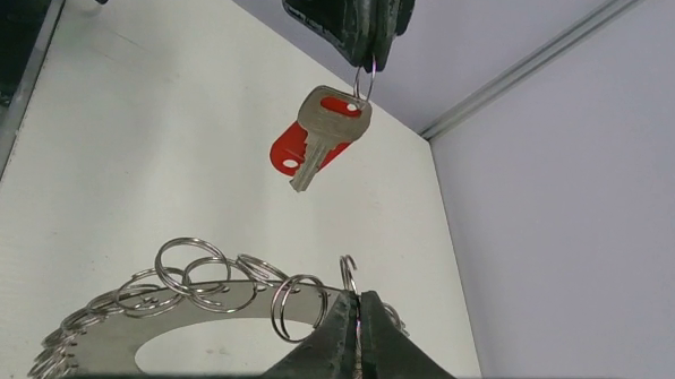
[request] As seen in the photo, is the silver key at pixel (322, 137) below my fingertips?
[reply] no
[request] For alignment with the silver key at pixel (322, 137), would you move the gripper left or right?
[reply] left
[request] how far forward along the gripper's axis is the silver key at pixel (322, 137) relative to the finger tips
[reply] about 5cm
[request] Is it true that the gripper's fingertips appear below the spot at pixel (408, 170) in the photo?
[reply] yes
